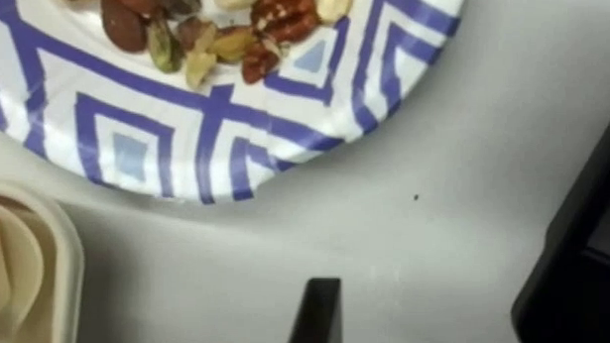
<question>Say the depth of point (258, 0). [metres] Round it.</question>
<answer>0.21</answer>
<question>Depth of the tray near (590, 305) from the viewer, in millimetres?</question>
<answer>210</answer>
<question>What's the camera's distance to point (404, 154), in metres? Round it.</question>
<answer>0.23</answer>
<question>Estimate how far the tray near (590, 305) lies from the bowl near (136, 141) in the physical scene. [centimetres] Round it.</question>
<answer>14</answer>
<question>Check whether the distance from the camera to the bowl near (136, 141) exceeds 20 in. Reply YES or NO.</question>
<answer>NO</answer>
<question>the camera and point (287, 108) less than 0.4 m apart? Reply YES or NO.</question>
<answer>YES</answer>
